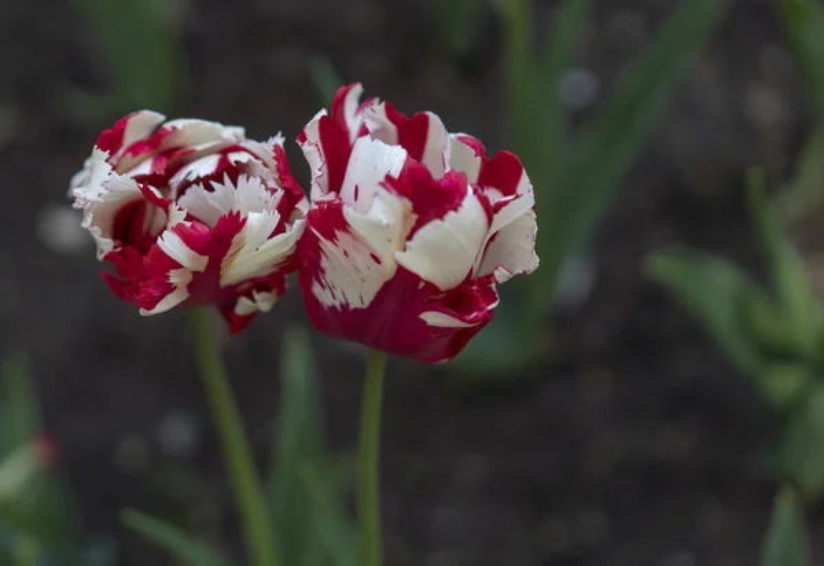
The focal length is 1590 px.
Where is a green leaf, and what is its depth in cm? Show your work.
Location: (786, 272)
Endpoints: (750, 173), (815, 353)
Apparent size = √((815 - 750)² + (353 - 173)²) = 191 px
Actual size ≈ 10.2 cm
Distance from the camera = focal length × actual size / apparent size = 1590 × 10.2 / 191 = 84.9 cm
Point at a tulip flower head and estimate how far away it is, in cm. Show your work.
Location: (408, 230)
Endpoints: (353, 84), (458, 351)
Apparent size = √((458 - 353)² + (351 - 84)²) = 287 px
Actual size ≈ 8.3 cm
Distance from the camera = focal length × actual size / apparent size = 1590 × 8.3 / 287 = 46.0 cm
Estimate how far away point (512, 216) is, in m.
0.46
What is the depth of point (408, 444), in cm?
99.5
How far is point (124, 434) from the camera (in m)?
1.01
